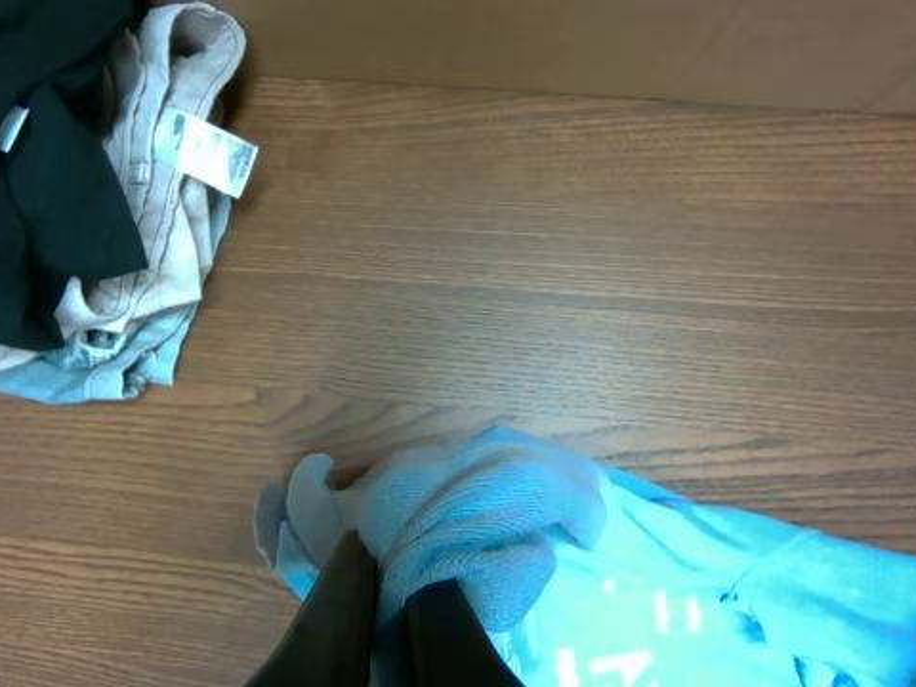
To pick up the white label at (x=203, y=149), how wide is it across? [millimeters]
Close to 35mm.

